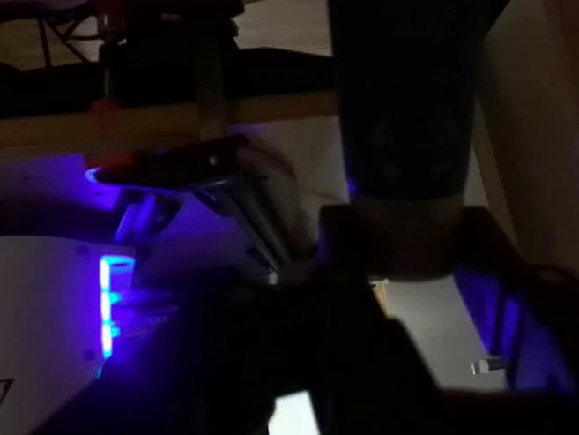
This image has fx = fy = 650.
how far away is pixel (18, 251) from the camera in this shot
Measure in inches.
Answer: Around 18.9 in.
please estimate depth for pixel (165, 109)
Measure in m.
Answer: I'd say 0.433 m.
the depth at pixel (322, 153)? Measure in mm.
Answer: Approximately 483 mm.
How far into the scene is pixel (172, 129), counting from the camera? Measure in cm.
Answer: That's 43.0 cm.
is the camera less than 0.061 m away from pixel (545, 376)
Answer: no
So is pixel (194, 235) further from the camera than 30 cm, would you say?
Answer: yes
